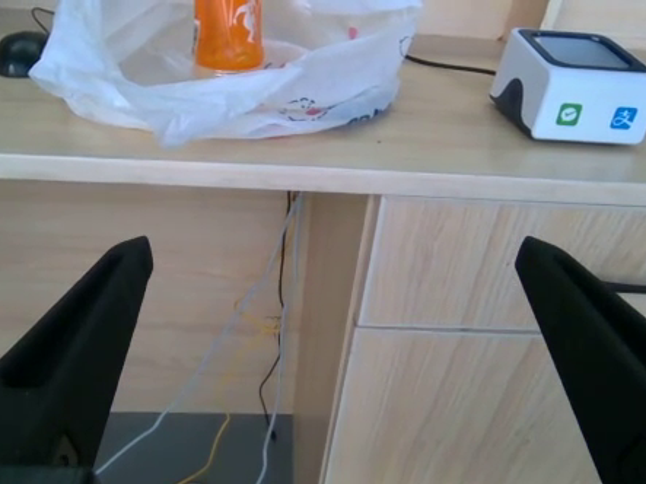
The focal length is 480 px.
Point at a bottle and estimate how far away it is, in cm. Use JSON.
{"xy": [231, 44], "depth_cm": 43.8}
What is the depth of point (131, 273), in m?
0.12
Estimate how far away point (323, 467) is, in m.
0.57
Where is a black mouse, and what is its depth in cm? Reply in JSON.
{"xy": [19, 50], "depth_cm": 45.7}
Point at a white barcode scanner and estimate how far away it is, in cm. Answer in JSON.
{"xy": [576, 92], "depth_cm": 37.7}
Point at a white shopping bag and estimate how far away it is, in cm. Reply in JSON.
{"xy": [114, 66], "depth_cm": 29.1}
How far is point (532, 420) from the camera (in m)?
0.53
